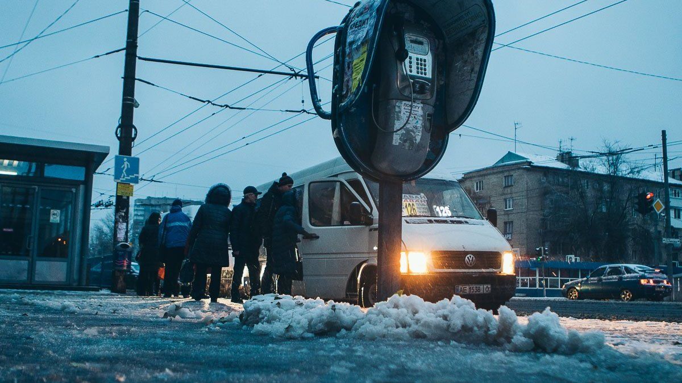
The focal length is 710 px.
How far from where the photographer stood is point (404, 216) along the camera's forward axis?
30.1 ft

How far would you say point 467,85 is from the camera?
245 inches

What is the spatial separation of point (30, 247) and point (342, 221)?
385 inches

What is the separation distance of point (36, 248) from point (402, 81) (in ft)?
43.5

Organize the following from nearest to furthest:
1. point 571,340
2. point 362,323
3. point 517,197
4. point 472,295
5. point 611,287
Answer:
point 571,340 → point 362,323 → point 472,295 → point 611,287 → point 517,197

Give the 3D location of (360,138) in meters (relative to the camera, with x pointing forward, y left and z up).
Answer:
(6.00, -0.16, 0.45)

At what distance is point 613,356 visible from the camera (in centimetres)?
360

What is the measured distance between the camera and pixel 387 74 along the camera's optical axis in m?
5.88

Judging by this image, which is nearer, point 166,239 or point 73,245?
point 166,239

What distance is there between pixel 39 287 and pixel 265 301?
39.7ft

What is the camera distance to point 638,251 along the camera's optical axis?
58.4m

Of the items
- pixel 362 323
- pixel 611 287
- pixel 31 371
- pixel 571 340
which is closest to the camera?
pixel 31 371

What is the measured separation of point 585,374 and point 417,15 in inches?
148

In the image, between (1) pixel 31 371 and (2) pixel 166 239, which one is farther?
(2) pixel 166 239

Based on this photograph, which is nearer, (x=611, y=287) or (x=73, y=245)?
(x=73, y=245)

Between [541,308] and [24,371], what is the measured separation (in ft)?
34.8

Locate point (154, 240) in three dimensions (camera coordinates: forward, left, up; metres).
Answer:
(13.62, 3.55, -0.94)

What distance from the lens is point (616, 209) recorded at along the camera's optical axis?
58000mm

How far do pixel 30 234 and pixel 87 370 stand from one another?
14.7m

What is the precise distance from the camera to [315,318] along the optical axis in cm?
475

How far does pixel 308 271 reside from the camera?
9.98 meters

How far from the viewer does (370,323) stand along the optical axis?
4613 millimetres

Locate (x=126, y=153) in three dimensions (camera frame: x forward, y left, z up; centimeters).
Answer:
(1588, 477, 85)
